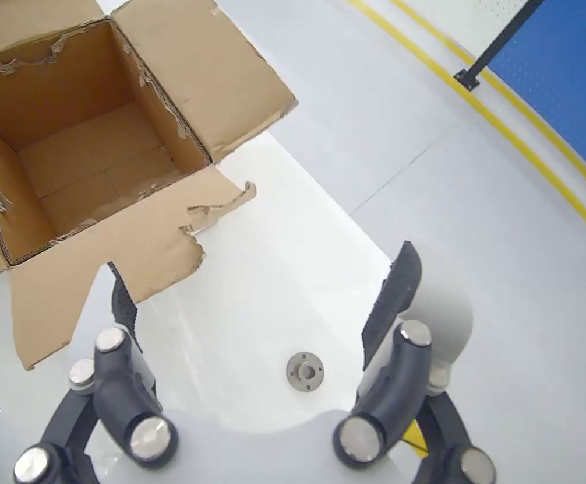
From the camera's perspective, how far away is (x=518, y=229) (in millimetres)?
1378

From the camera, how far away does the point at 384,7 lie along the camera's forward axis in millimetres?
1597

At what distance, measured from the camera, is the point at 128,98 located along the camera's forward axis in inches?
18.77

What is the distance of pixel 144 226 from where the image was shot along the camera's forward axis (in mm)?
242

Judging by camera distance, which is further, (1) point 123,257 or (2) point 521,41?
(2) point 521,41

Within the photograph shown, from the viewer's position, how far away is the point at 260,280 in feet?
1.453

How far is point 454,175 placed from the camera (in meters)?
1.401

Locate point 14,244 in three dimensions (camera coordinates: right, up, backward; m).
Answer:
(-0.298, -0.004, -0.262)

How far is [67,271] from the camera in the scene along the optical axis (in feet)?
0.706

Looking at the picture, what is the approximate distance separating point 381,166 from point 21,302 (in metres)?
1.340

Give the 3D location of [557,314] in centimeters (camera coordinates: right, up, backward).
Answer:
(117.8, -32.9, -128.7)

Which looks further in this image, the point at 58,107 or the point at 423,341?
the point at 58,107

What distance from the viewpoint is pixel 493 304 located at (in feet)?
4.060

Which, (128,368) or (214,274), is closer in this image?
(128,368)

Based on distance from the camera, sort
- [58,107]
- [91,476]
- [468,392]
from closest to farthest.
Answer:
1. [91,476]
2. [58,107]
3. [468,392]

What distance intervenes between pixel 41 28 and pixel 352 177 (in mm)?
1121

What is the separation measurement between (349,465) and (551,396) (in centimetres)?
165.6

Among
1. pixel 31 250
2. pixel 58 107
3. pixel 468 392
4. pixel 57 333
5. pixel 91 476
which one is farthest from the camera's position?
pixel 468 392

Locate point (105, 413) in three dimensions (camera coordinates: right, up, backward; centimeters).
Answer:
(-4.3, -4.0, -6.0)

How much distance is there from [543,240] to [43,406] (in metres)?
1.878

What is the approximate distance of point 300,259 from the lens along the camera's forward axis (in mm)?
468

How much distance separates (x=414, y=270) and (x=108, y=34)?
1.711 feet
